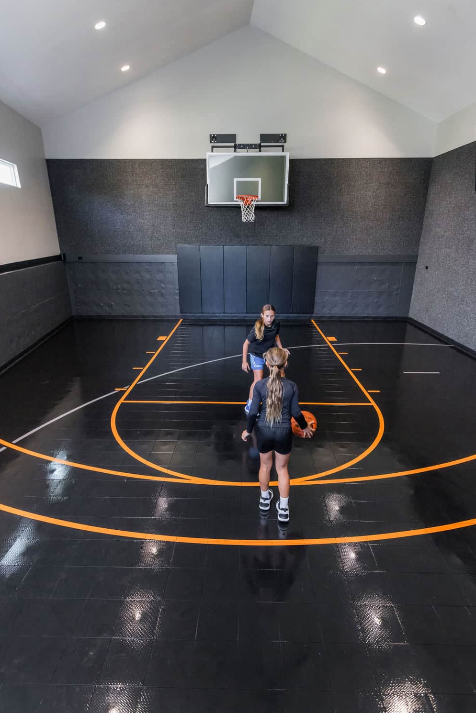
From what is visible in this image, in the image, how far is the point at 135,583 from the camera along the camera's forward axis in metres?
2.98

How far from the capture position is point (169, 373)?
7240 mm

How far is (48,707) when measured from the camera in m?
2.22

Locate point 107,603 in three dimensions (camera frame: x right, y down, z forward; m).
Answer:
(-0.96, 1.82, 2.83)

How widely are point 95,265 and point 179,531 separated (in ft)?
30.8

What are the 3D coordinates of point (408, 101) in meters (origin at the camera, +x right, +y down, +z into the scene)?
(4.23, -6.32, 9.54)

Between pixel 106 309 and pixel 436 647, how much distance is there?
10914 mm

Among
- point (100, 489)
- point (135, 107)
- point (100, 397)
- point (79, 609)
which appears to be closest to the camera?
point (79, 609)

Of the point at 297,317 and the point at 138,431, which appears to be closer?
the point at 138,431

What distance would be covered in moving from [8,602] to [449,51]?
391 inches

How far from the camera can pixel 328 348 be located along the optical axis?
8777 millimetres

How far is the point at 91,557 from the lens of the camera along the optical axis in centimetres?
322

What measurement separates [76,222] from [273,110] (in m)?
6.06

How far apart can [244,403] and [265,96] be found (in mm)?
8312

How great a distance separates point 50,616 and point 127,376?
466 centimetres

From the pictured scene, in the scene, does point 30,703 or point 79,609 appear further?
point 79,609

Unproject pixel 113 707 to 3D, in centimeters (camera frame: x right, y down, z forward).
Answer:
(-72, 203, 222)

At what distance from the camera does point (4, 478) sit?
4.24m

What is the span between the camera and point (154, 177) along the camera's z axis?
10404 millimetres

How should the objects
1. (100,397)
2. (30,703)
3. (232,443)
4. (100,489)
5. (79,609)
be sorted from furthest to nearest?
(100,397)
(232,443)
(100,489)
(79,609)
(30,703)

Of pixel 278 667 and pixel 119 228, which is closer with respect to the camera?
pixel 278 667

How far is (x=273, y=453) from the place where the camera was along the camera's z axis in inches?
143

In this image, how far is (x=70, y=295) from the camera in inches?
446
